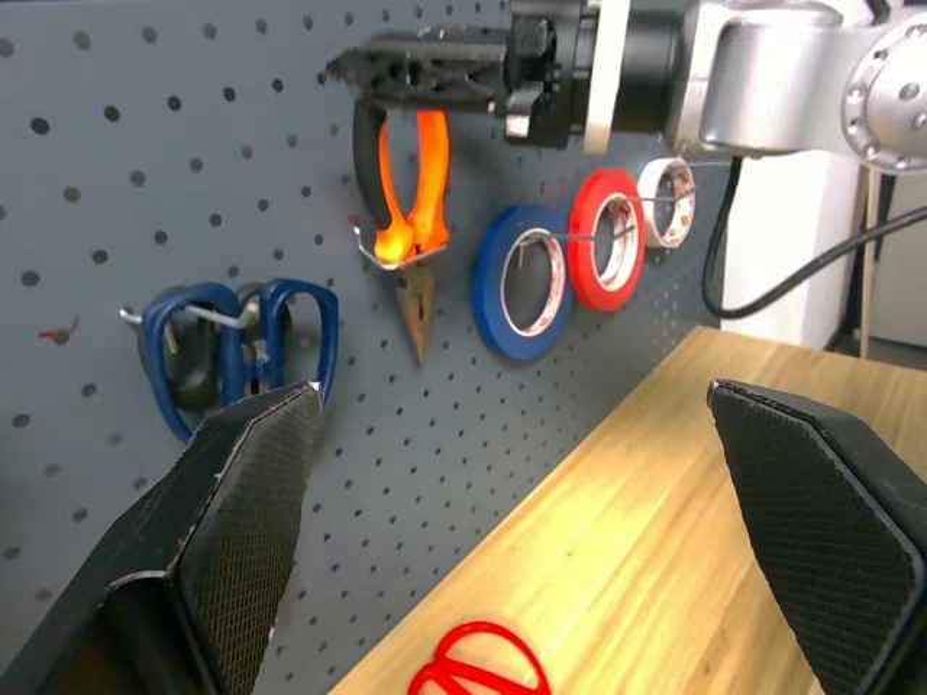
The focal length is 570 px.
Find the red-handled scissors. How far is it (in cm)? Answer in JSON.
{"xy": [445, 669], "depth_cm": 35.7}
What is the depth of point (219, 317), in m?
0.220
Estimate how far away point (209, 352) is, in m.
0.226
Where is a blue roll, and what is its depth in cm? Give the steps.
Location: (523, 223)
Endpoints: (522, 206), (522, 359)
Apparent span = 359 - 206 = 153 px
True span ≈ 10.9 cm
Depth = focal length * true span / apparent span = 570 * 10.9 / 153 = 40.6 cm
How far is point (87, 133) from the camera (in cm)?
21.0
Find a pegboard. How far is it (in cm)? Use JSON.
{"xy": [175, 133], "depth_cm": 23.2}
